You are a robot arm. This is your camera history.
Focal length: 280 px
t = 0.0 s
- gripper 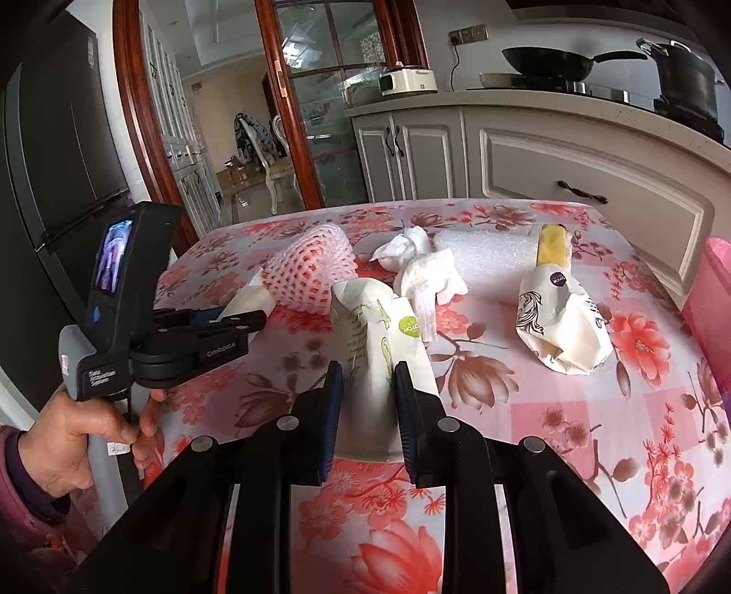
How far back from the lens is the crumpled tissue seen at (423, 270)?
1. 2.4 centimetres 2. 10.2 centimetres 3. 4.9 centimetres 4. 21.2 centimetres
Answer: 4. 21.2 centimetres
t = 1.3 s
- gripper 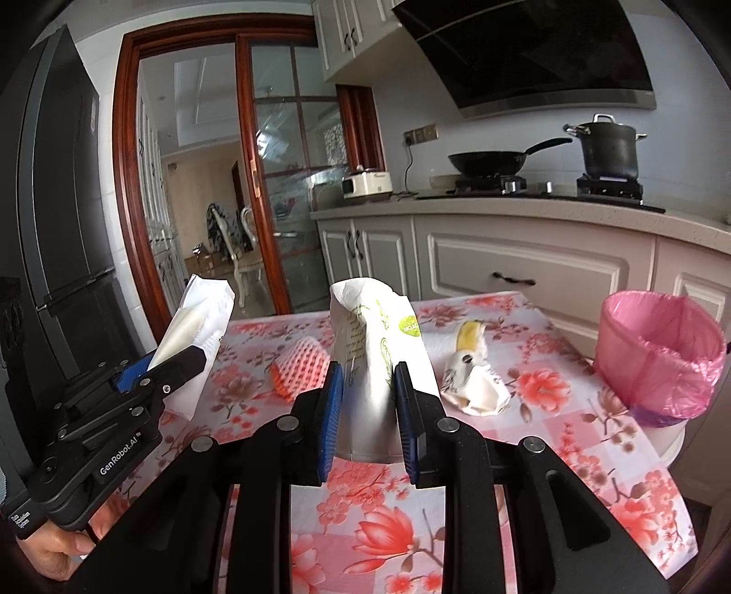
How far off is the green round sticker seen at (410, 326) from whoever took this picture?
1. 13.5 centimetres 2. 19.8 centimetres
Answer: 1. 13.5 centimetres
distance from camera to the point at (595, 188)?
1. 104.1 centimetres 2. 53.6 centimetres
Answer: 2. 53.6 centimetres
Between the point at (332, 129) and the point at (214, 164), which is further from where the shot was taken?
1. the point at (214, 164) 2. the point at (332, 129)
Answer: 1. the point at (214, 164)
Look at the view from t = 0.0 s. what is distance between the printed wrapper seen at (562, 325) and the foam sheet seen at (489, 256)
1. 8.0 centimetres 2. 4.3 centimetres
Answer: 1. 8.0 centimetres
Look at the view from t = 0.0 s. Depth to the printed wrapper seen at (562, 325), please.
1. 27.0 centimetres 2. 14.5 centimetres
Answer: 2. 14.5 centimetres
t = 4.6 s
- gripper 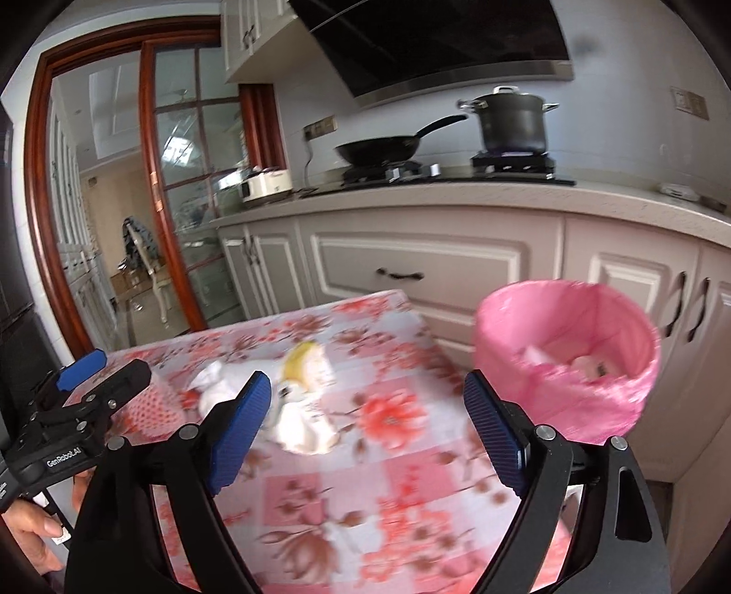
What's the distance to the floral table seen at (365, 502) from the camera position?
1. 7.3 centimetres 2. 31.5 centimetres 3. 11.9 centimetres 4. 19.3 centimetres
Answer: 4. 19.3 centimetres
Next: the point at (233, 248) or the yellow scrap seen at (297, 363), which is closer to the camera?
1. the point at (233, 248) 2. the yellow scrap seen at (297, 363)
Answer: 2. the yellow scrap seen at (297, 363)
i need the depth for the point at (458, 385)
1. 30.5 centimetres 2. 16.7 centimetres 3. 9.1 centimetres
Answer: 1. 30.5 centimetres
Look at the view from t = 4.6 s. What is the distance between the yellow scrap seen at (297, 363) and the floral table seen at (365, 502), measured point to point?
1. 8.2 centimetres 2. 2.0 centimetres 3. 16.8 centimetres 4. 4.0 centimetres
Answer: 3. 16.8 centimetres
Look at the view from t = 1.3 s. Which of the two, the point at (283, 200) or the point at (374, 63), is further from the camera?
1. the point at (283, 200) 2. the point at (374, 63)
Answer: 1. the point at (283, 200)
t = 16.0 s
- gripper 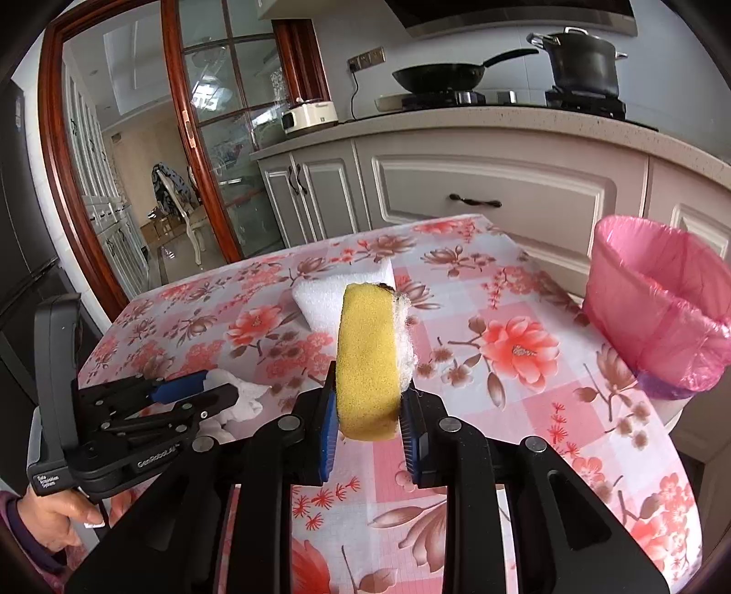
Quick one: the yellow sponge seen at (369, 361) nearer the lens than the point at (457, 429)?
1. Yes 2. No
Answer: 2. No
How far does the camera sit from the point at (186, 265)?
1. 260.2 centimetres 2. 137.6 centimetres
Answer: 1. 260.2 centimetres
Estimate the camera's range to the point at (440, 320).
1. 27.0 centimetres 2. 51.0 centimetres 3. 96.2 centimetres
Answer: 1. 27.0 centimetres
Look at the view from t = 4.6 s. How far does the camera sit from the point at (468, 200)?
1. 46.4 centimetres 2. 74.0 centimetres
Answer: 1. 46.4 centimetres
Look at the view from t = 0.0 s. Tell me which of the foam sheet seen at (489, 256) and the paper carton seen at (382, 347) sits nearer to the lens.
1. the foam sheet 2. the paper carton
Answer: 2. the paper carton
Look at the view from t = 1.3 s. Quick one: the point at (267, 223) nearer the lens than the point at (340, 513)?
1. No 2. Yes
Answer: 1. No
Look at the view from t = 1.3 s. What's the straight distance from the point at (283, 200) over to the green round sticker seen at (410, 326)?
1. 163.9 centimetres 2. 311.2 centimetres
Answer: 1. 163.9 centimetres
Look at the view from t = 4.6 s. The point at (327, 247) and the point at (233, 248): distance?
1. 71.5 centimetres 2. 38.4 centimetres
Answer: 1. 71.5 centimetres
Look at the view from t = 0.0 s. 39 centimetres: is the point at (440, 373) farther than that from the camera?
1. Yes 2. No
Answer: 2. No
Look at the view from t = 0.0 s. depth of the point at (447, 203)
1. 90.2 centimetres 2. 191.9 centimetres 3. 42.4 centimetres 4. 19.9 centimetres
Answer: 3. 42.4 centimetres
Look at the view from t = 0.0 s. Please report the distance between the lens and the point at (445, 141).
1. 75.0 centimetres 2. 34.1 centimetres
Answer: 1. 75.0 centimetres
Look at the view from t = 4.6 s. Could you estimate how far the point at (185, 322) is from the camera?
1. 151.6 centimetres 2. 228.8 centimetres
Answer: 2. 228.8 centimetres
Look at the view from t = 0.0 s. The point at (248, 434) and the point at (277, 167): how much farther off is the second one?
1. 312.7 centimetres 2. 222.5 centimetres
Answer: 2. 222.5 centimetres
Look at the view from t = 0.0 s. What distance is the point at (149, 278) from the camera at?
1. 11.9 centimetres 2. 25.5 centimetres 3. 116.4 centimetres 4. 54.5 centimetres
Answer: 1. 11.9 centimetres
